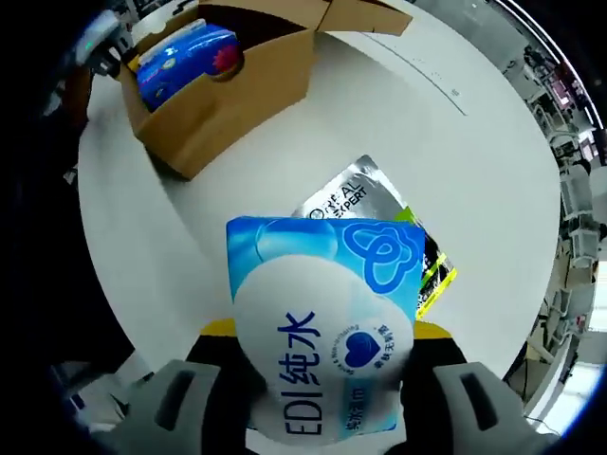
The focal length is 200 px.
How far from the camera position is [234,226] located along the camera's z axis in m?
0.07

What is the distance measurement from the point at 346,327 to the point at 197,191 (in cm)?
17.5

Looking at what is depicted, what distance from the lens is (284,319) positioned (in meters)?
0.07

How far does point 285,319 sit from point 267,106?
0.18 metres

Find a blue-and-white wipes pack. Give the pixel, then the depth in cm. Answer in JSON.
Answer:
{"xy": [322, 327], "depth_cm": 6.6}

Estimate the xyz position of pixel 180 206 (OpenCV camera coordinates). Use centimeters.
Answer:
(-13.3, -2.4, 16.1)

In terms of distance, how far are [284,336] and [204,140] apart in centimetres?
15.8

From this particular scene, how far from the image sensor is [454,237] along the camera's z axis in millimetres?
186

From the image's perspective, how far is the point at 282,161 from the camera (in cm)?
17.5

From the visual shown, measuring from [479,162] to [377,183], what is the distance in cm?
18.6

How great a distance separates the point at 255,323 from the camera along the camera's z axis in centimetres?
6.6

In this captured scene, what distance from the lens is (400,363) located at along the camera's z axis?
0.07 m

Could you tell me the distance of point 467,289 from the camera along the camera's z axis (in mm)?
182

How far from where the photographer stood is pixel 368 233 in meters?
0.07

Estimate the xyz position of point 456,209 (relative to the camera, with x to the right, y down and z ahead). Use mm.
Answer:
(162, -24, 190)

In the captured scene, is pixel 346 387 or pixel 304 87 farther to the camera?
pixel 304 87

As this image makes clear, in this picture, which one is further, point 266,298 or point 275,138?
point 275,138

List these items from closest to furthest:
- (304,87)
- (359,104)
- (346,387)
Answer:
(346,387) < (304,87) < (359,104)
